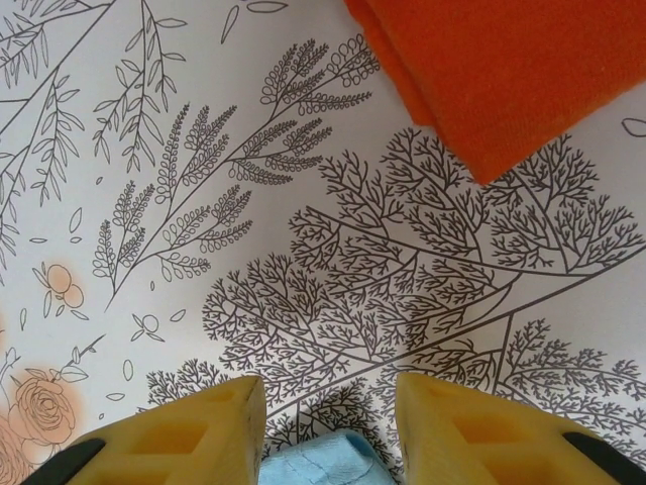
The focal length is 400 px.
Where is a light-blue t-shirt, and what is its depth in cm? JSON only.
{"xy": [323, 460], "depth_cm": 10.6}
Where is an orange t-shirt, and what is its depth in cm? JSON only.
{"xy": [505, 72], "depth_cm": 6.5}
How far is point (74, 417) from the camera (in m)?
0.138
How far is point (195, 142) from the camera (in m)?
0.106
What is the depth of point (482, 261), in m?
0.091
